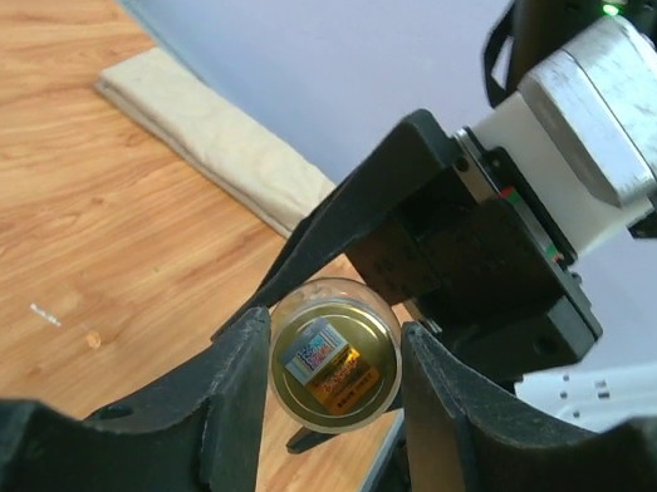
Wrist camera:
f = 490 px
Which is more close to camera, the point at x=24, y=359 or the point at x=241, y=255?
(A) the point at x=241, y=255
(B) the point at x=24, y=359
B
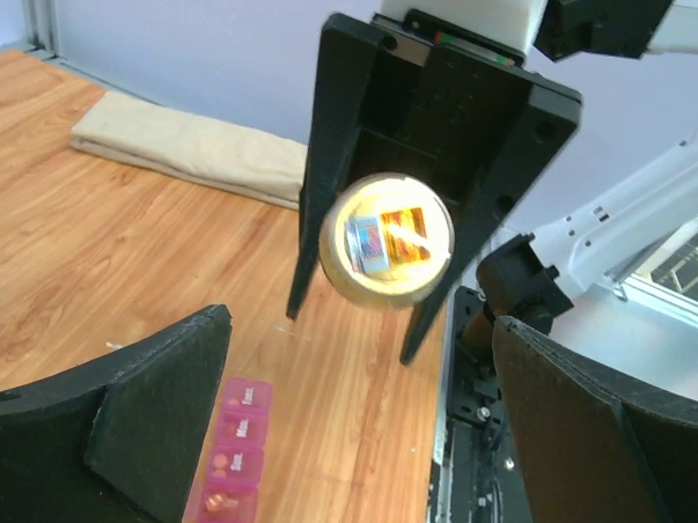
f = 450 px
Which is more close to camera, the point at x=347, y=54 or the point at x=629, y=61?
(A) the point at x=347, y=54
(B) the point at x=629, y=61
A
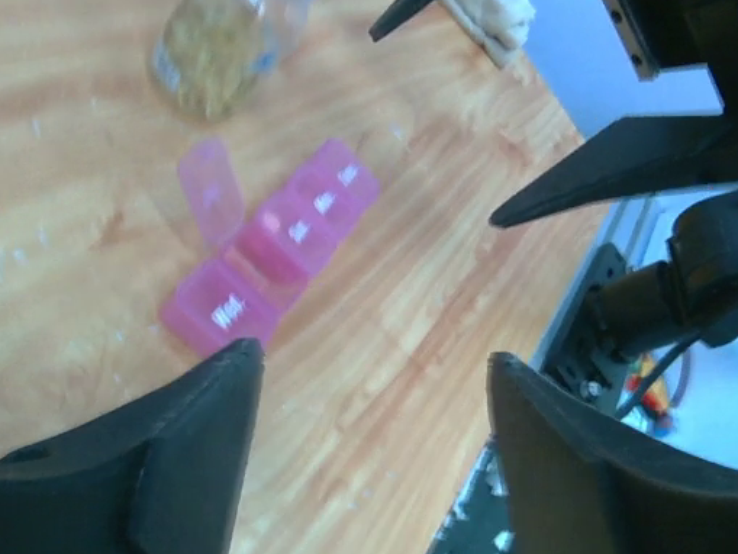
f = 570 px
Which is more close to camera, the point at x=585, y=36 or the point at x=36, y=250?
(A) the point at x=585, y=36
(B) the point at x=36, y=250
B
